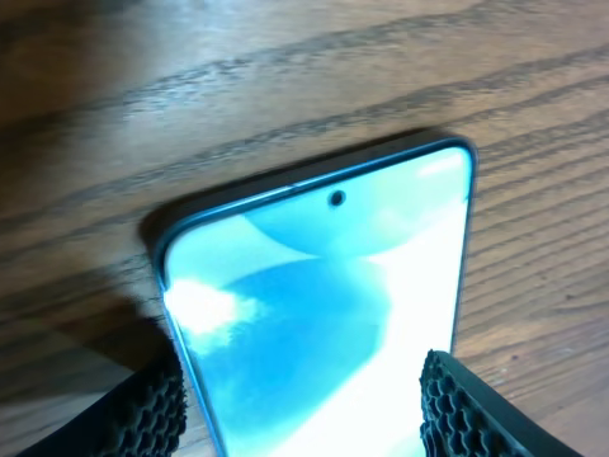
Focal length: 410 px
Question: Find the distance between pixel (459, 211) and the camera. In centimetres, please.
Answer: 10.3cm

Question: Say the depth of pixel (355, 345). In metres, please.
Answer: 0.110m

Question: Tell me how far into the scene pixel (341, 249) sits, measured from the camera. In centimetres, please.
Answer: 9.2cm

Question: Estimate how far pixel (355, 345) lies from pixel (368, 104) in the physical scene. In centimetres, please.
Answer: 6.1cm

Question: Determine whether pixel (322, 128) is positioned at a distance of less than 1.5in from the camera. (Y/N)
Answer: N

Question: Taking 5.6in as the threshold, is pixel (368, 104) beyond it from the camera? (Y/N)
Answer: N

